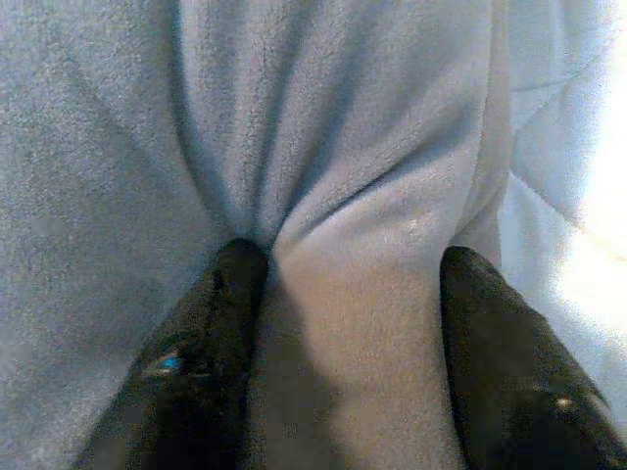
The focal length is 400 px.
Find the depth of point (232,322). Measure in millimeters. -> That's 73 millimeters.
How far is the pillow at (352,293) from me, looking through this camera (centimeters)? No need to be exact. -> The depth is 8 centimeters.
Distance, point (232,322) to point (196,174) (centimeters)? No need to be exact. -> Straight line: 3 centimeters.
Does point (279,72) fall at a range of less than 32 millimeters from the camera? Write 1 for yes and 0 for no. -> 0
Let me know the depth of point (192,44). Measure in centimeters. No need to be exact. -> Its depth is about 7 centimeters.
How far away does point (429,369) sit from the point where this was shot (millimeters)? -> 74 millimeters.
